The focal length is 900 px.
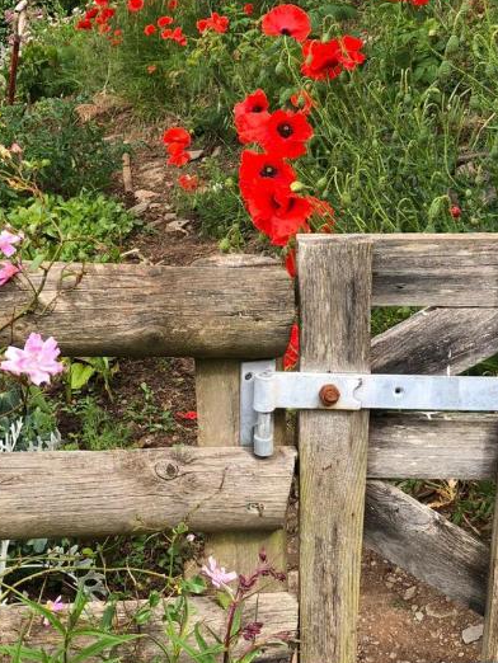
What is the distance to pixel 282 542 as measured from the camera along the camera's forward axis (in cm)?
198

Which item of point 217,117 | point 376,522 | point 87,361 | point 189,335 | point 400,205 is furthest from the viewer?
point 217,117

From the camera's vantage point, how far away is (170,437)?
335cm

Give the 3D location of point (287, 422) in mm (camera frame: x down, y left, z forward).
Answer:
(200, -85, 1988)

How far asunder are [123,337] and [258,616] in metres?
0.71

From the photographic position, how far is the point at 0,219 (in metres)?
4.61

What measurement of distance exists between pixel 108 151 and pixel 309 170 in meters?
2.73

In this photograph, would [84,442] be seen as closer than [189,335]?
No

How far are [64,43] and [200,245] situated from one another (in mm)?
6511

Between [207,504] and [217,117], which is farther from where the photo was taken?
[217,117]

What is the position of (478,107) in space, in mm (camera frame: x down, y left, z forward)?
(-858, -876, 3445)

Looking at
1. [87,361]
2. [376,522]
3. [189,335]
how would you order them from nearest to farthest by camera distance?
1. [189,335]
2. [376,522]
3. [87,361]

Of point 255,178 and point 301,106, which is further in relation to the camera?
point 301,106

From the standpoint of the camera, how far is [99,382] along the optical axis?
3688 millimetres

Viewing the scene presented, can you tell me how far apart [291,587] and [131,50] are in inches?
243

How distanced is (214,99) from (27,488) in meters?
5.01

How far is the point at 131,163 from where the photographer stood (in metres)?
6.43

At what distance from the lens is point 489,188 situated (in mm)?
3188

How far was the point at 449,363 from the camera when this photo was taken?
1.83 m

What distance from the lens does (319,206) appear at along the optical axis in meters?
2.47

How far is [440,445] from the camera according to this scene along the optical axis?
1.91m

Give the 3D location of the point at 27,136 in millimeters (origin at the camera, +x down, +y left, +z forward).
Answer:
(-1281, 1457, 5846)

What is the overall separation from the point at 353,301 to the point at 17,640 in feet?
3.31
